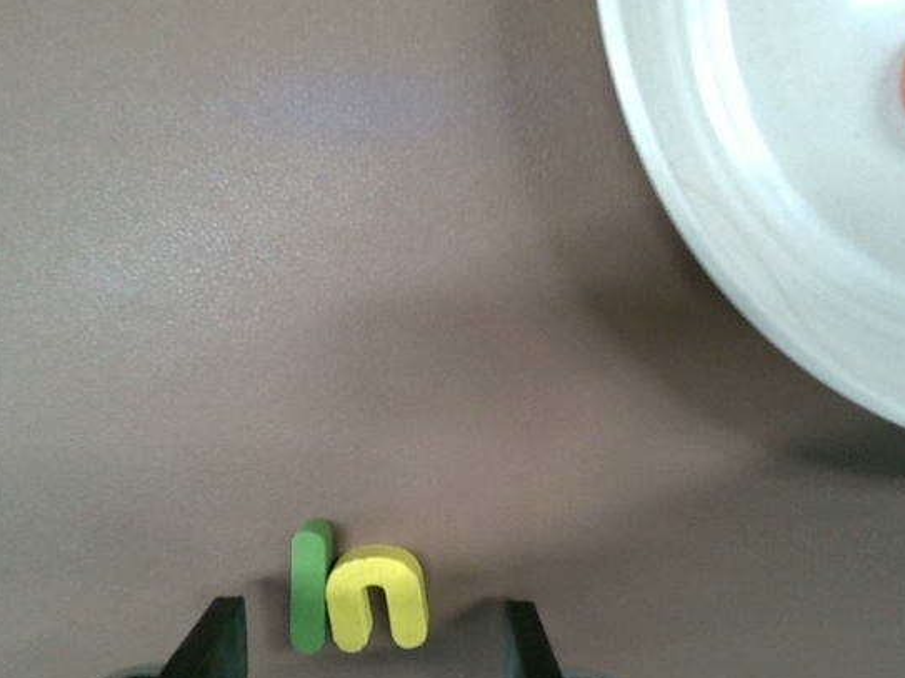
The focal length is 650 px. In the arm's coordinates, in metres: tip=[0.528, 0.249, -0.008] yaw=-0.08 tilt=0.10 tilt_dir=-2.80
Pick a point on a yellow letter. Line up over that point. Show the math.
Yellow letter: at (389, 568)
Where the gripper would land: (378, 632)
Error right in the picture: about 0.005 m
Error up in the picture: about 0.022 m
Picture right, in the arm's axes = (cos(yaw), sin(yaw)) = (cos(-0.08), sin(-0.08)) = (0.997, -0.080)
Picture up, in the arm's axes = (-sin(yaw), cos(yaw)) = (0.080, 0.997)
Move = error right * picture right + error up * picture up = 0.005 * (0.997, -0.080) + 0.022 * (0.080, 0.997) = (0.007, 0.022) m
Goal = tip + move = (0.528, 0.249) + (0.007, 0.022) = (0.535, 0.271) m
Length of the move = sqrt(0.007^2 + 0.022^2) = 0.023 m
Lined up before the move (within 0.02 m)? 0.023 >= 0.02, so no
